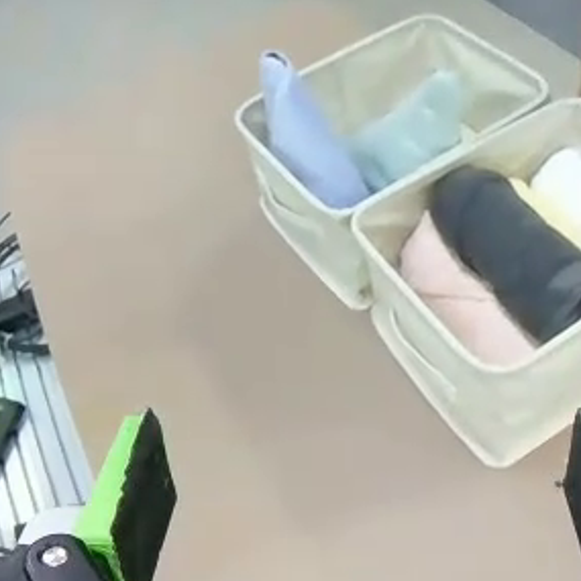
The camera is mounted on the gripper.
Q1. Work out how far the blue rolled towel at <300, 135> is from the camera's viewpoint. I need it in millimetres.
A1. 742

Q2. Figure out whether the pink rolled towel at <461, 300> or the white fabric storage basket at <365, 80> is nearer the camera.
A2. pink rolled towel

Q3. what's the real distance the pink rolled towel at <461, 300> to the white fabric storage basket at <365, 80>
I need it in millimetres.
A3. 320

